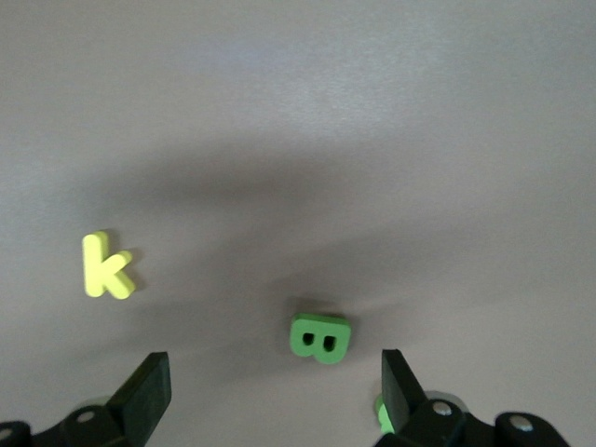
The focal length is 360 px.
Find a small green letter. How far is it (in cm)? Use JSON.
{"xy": [318, 335], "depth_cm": 19.1}
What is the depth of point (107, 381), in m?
0.204
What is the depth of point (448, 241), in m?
0.188
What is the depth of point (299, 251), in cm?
18.8
